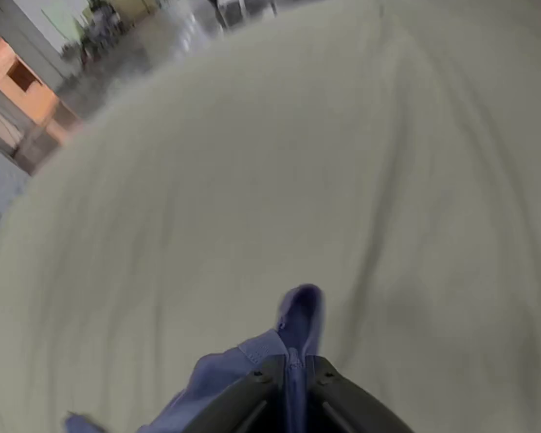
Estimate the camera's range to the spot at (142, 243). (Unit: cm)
29.2 centimeters.
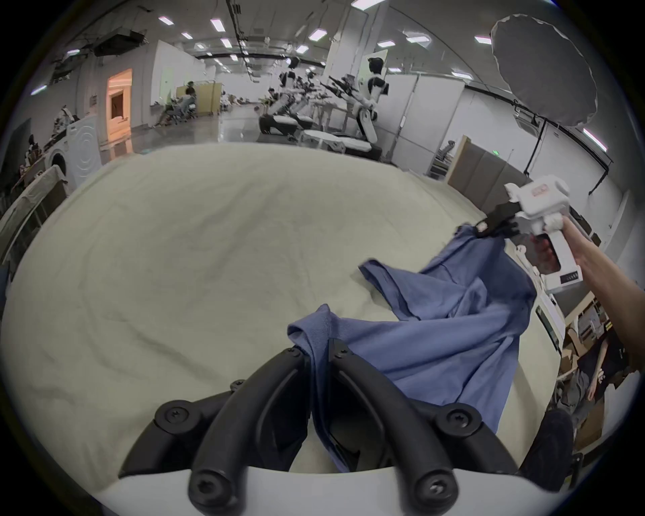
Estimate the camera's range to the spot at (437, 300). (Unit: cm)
22.6 centimeters.
